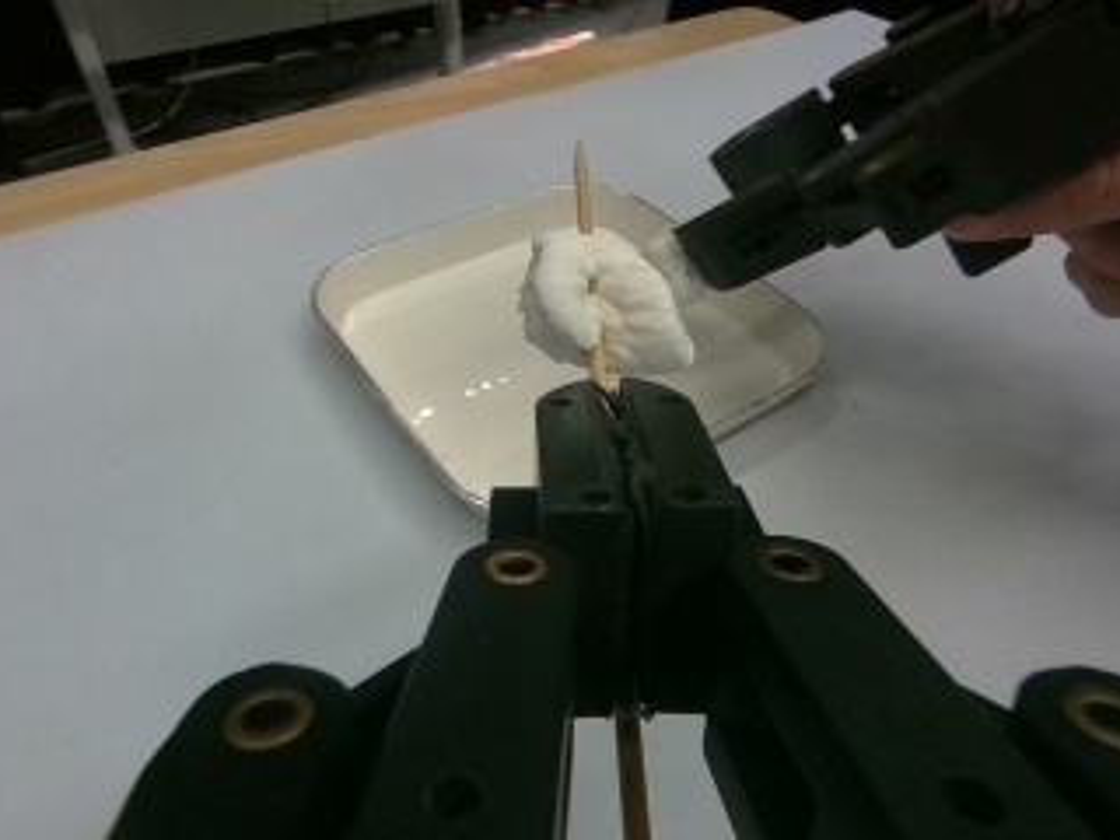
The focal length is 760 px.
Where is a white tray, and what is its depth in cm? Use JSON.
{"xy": [414, 299], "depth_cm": 31.0}
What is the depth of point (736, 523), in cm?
7.6
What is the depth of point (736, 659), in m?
0.073
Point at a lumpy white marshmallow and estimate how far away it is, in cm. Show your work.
Position in the image: (593, 292)
Edges: (523, 284), (677, 315)
Apparent size = sqrt((677 - 523)**2 + (315 - 284)**2) = 157 px
Actual size ~ 2.2 cm
Distance from the camera = focal length * actual size / apparent size = 760 * 2.2 / 157 = 10.6 cm
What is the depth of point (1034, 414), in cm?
27.0
